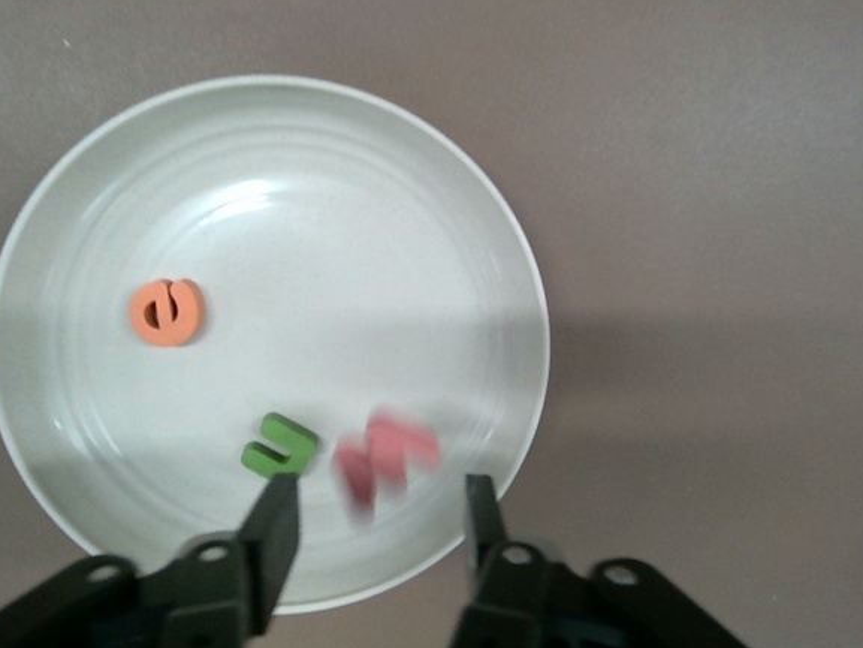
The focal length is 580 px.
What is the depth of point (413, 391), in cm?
23.5
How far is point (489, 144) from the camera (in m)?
0.233
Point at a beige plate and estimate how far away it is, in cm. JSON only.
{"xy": [268, 144], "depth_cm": 21.2}
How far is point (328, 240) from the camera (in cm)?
22.4
